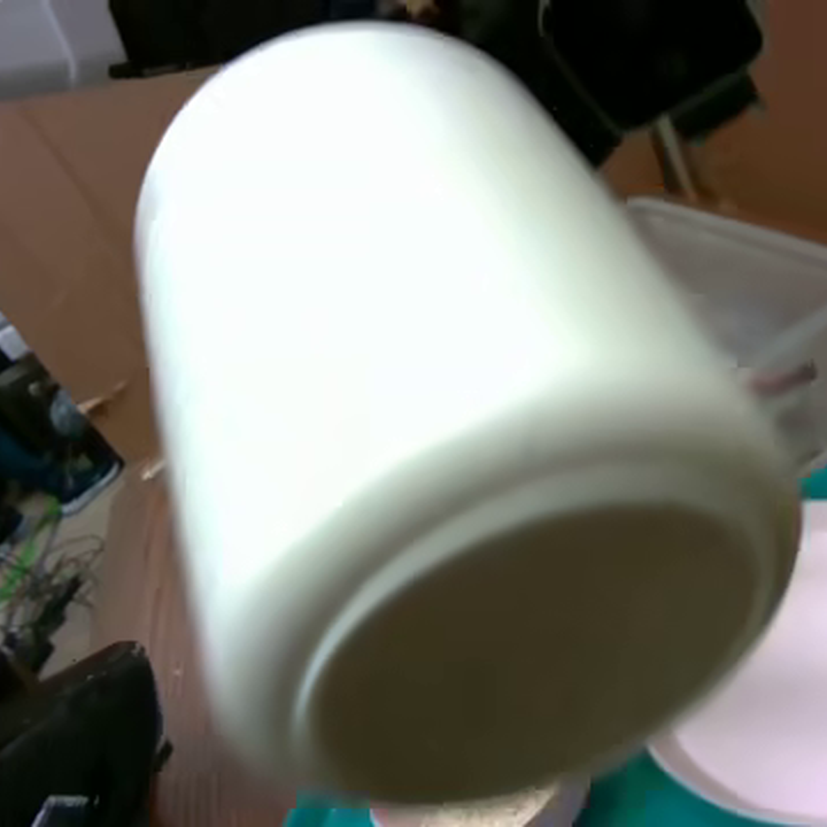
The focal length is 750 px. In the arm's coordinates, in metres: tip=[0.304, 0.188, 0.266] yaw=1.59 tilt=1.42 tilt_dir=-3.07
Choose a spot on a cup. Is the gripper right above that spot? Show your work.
Cup: at (451, 462)
Going straight down, the gripper lands at: (508, 683)
Offset right in the picture ~ 0.012 m, ignoring height (the point only appears left of the landing spot because of the viewpoint)
Offset up in the picture ~ -0.014 m, ignoring height (the point only appears above the landing spot because of the viewpoint)
Picture right, in the arm's axes = (cos(yaw), sin(yaw)) = (cos(1.59), sin(1.59)) = (-0.019, 1.000)
Picture up, in the arm's axes = (-sin(yaw), cos(yaw)) = (-1.000, -0.019)
Move = offset right * picture right + offset up * picture up = 0.012 * (-0.019, 1.000) + (-0.014) * (-1.000, -0.019) = (0.014, 0.012) m
Target = tip + move = (0.304, 0.188) + (0.014, 0.012) = (0.318, 0.200) m
Length of the move = sqrt(0.014**2 + 0.012**2) = 0.018 m
Lined up (within 0.02 m)? 0.018 < 0.02, so yes
